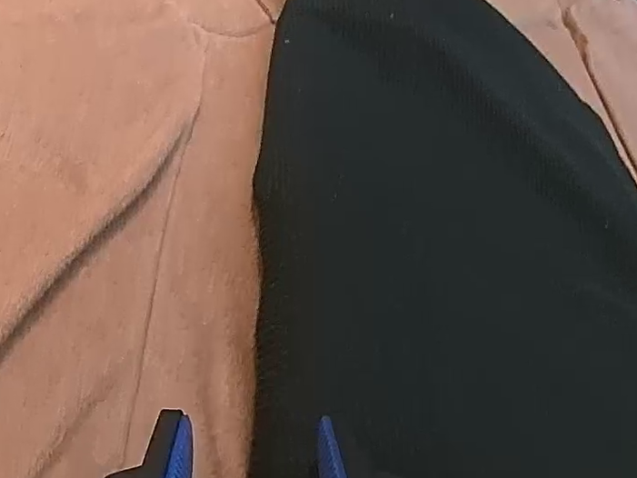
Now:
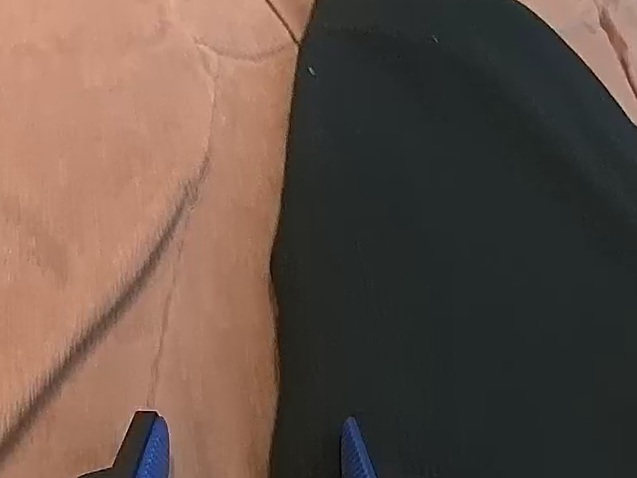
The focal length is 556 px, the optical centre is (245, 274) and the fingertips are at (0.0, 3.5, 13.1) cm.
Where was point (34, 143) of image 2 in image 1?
[57, 89]
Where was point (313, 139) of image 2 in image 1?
[291, 95]
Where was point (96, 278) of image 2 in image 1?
[109, 190]
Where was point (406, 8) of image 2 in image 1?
out of view
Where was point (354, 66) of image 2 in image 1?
[326, 44]
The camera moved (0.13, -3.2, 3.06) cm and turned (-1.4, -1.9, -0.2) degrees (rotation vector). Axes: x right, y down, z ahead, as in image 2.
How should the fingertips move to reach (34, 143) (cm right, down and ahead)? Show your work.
Match in image 1: (57, 89)
Lens distortion: too large to triangulate
Depth by eye: about 15.0 cm
Right of the camera: about -6.1 cm
Down from the camera: about -3.8 cm
Offset = (right, down, depth) - fingertips = (-6.1, -3.8, 15.0) - (0.0, 3.5, 13.1) = (-6.1, -7.3, 1.9) cm
Would closing now pinch that exact spot? no
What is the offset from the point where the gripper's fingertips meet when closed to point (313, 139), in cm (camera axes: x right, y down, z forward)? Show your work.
Match in image 1: (291, 95)
Lens distortion: too large to triangulate
Depth by eye: about 16.9 cm
Right of the camera = (x - centre x) * depth / focal length = (313 - 245) * 16.9 / 556 = 2.1 cm
Down from the camera = (y - centre y) * depth / focal length = (139 - 274) * 16.9 / 556 = -4.1 cm
Offset = (right, down, depth) - fingertips = (2.1, -4.1, 16.9) - (0.0, 3.5, 13.1) = (2.1, -7.6, 3.8) cm
Would closing now pinch that exact spot? no
